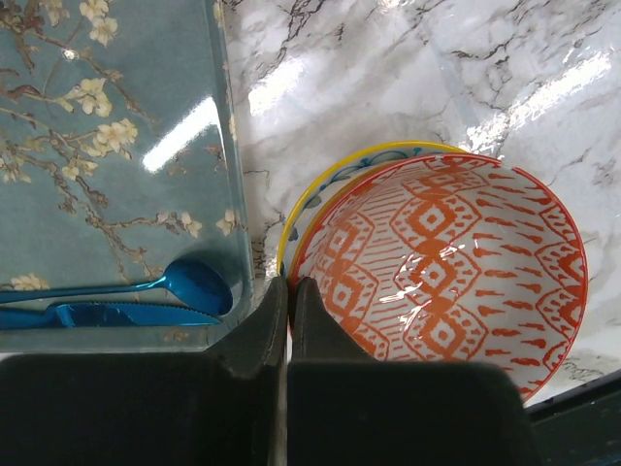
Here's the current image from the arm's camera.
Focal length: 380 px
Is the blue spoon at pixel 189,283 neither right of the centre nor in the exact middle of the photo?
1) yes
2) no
1)

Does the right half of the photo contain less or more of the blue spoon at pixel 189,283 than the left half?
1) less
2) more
1)

